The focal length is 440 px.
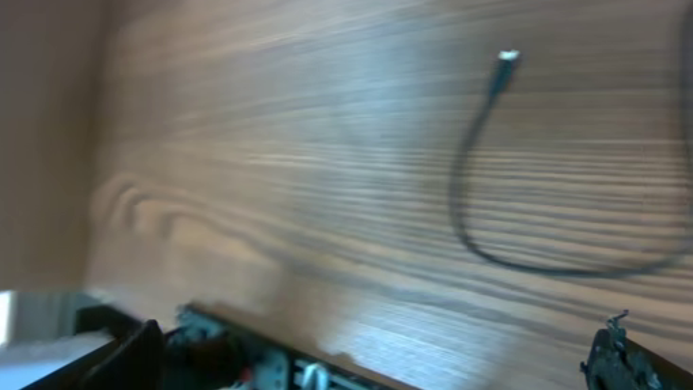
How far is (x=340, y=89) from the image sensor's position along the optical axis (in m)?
0.472

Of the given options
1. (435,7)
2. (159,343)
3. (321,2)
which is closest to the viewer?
(159,343)

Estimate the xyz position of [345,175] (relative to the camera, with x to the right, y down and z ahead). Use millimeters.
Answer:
(0, -20, 463)

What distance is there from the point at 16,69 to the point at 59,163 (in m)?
0.178

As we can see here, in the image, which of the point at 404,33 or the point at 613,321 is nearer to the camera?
the point at 613,321

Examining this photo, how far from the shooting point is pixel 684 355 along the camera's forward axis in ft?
0.869

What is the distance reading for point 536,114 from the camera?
33.3 cm

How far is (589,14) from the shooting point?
0.309 meters

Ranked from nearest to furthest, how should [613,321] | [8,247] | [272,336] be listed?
1. [613,321]
2. [272,336]
3. [8,247]

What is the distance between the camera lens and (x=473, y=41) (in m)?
0.370

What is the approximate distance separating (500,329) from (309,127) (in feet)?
0.960

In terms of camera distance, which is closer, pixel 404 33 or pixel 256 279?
pixel 404 33

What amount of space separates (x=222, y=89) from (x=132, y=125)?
11.01 inches

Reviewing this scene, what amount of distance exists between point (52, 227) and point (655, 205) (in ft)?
3.198

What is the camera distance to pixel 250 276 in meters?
0.562

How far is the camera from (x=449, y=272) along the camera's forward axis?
1.241 ft

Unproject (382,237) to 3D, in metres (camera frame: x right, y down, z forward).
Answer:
(0.036, 0.041, 0.427)

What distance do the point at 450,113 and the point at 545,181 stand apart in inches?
4.04

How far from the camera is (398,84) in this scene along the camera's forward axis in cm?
42.1

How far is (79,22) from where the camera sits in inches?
34.89

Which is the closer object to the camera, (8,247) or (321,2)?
(321,2)

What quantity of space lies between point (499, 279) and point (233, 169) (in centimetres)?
38.2

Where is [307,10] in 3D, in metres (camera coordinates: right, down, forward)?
(-0.044, -0.215, 0.512)
